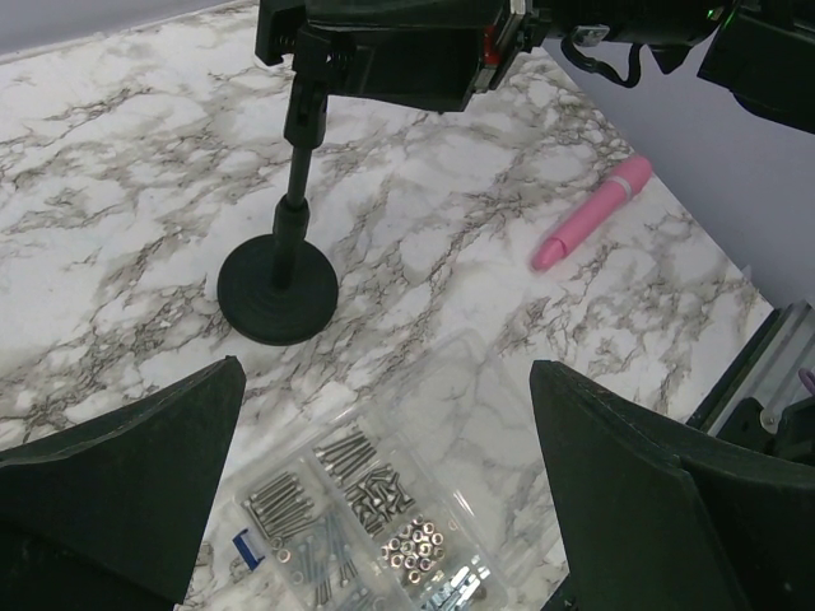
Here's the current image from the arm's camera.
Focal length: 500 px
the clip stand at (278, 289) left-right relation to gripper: left
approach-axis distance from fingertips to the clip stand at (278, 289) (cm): 22.4
